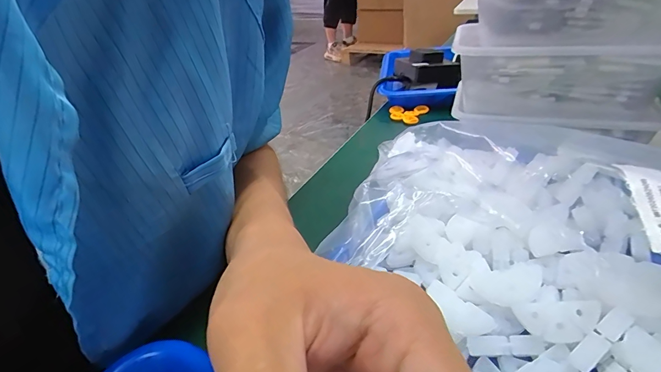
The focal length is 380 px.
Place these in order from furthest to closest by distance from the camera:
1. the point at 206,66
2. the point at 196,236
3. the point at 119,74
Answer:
1. the point at 196,236
2. the point at 206,66
3. the point at 119,74

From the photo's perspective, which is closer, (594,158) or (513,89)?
(594,158)

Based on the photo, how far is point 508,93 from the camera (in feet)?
1.04

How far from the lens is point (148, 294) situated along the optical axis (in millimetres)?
204

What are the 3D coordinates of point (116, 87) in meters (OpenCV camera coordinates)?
(-0.093, -0.043, 0.165)

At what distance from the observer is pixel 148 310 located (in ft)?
0.69

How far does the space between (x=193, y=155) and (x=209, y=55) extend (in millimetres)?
51

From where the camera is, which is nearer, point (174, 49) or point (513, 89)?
point (174, 49)

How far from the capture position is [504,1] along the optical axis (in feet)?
0.93

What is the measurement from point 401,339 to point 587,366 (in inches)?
5.08

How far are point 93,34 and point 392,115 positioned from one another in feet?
1.30

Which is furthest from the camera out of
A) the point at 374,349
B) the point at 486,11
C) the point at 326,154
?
the point at 326,154

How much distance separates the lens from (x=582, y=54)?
0.28 metres

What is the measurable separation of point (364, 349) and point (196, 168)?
134mm

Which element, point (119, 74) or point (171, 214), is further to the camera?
point (171, 214)

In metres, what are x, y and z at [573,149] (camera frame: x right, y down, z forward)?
(0.176, -0.026, 0.273)

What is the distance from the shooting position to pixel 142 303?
20.4cm

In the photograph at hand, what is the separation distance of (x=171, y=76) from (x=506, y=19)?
25.1cm

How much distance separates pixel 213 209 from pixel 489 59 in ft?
0.80

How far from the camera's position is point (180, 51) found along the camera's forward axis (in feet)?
0.58

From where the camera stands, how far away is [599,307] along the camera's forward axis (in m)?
0.18

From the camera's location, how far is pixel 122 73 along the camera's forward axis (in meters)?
0.17

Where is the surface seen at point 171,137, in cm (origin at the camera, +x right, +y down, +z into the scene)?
(-7.7, -2.3, 18.4)
